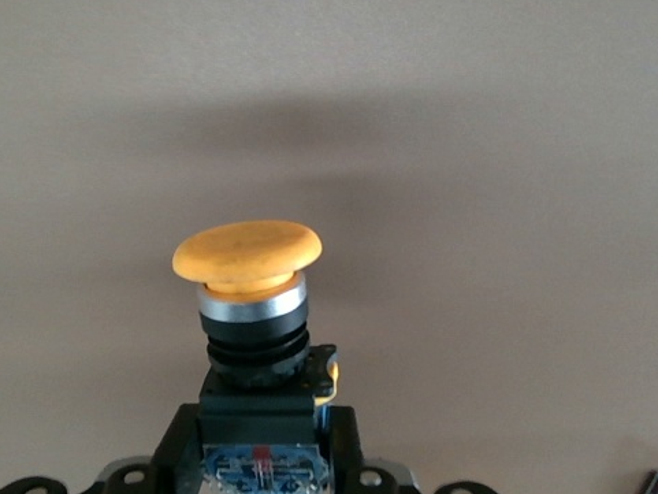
Straight-line distance, the orange cap near (246, 255) to point (6, 115)?
A: 25.5 centimeters
B: 12.3 centimeters
-> A
Straight-line distance, point (582, 160) to point (457, 468)?
A: 6.1 centimeters
B: 24.0 centimeters
C: 12.1 centimeters
-> B
Straight-line distance, point (337, 106) to point (7, 144)?
A: 12.3 centimeters
B: 20.1 centimeters
-> B
Straight-line distance, point (498, 241) to point (432, 322)?
A: 6.9 centimeters
B: 12.5 centimeters
-> A
Please report the distance between the lens and the orange cap near (246, 255).
A: 28.9 centimeters
B: 61.9 centimeters
C: 13.5 centimeters
D: 132.4 centimeters
-> C
What's the camera depth reading for point (337, 106)?
A: 61.3 centimeters
B: 31.7 centimeters
C: 118.5 centimeters
D: 16.4 centimeters
-> B
Give me the depth of point (582, 160).
A: 33.8 centimeters
B: 22.2 centimeters
-> A
What's farther from the viewpoint: point (6, 115) or point (432, 322)?
A: point (432, 322)
B: point (6, 115)
-> A
